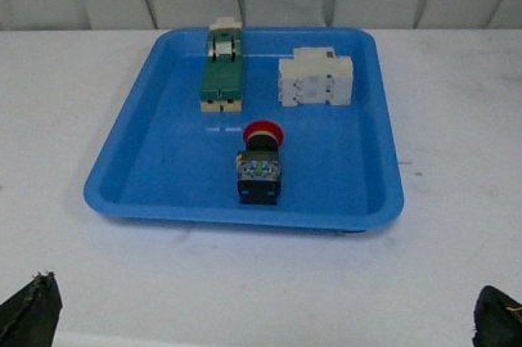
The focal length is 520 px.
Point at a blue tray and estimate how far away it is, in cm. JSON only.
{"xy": [165, 166], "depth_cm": 51.4}
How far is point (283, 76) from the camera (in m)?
0.552
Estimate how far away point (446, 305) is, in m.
0.370
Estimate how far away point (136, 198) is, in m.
0.481
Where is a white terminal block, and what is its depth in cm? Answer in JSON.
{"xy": [316, 76], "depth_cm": 54.5}
